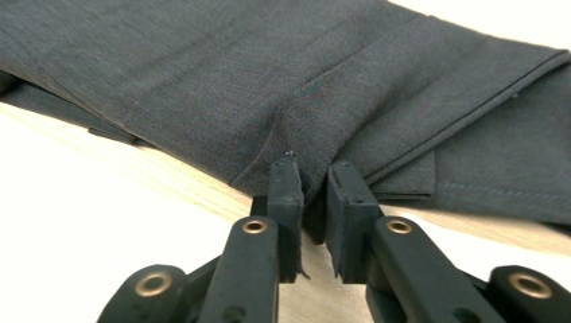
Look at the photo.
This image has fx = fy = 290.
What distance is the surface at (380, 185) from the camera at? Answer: 0.133 m or so.
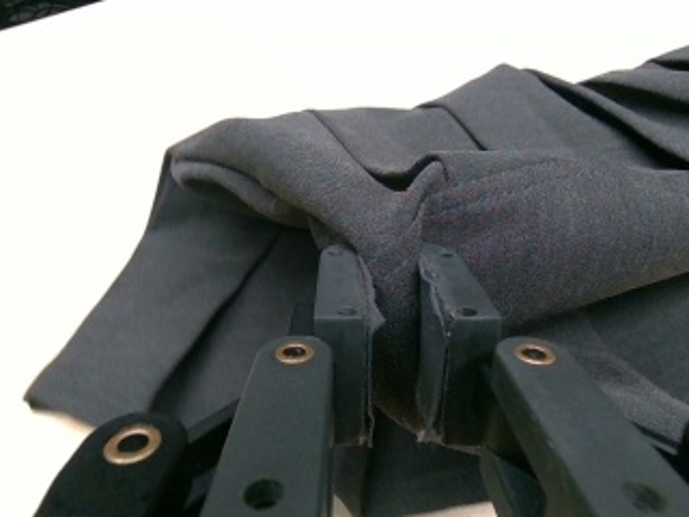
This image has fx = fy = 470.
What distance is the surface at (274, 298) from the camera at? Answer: 0.204 m or so.
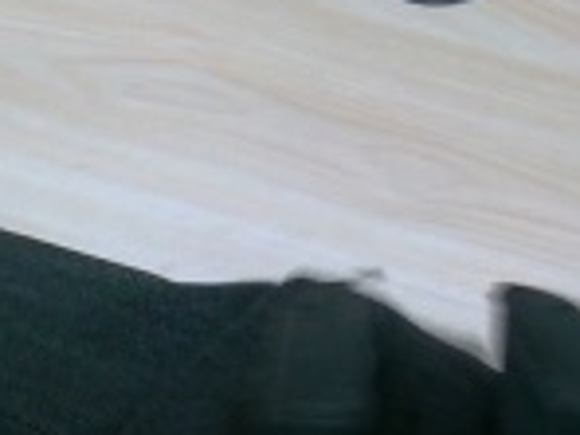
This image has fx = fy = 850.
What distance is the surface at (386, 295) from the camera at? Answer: 0.227 m or so.
